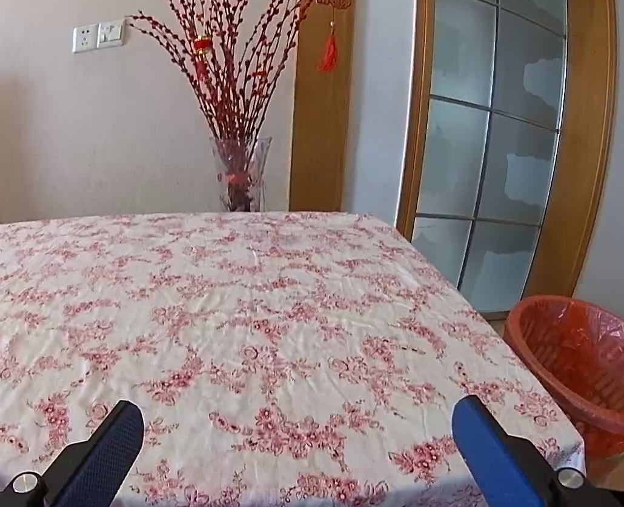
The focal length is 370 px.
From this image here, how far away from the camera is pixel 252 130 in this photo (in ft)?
2.569

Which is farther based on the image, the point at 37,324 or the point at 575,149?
the point at 575,149

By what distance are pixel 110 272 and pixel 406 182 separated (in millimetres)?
970

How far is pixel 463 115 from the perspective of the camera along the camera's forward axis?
1440mm

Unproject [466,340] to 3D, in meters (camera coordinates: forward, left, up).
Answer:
(0.361, -0.163, -0.087)

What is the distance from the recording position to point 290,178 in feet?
3.687

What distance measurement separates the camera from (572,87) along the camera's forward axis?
54.11 inches

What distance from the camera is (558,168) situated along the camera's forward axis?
1.552 meters

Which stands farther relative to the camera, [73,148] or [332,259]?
[73,148]

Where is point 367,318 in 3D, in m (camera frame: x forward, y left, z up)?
(0.389, -0.059, -0.068)

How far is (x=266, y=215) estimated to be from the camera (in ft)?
2.342

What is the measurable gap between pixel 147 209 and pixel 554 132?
6.084 ft

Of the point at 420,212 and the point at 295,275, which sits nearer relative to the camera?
the point at 295,275

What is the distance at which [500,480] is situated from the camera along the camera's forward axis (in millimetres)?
74

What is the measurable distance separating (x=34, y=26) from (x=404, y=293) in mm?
1319

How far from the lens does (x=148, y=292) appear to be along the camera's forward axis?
0.401 metres

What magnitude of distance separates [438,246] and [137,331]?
1536 millimetres

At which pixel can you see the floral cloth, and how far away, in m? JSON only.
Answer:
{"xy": [179, 325], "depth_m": 0.346}
